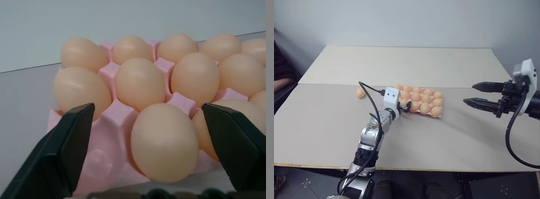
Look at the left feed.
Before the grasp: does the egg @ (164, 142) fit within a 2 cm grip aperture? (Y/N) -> N.
